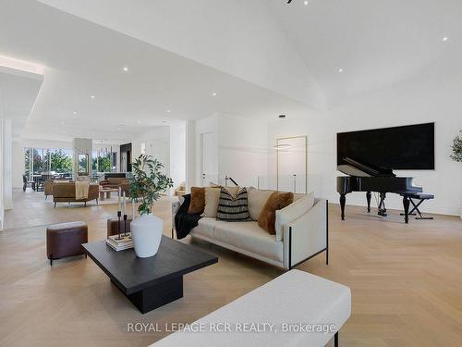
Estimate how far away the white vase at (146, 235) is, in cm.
206.4
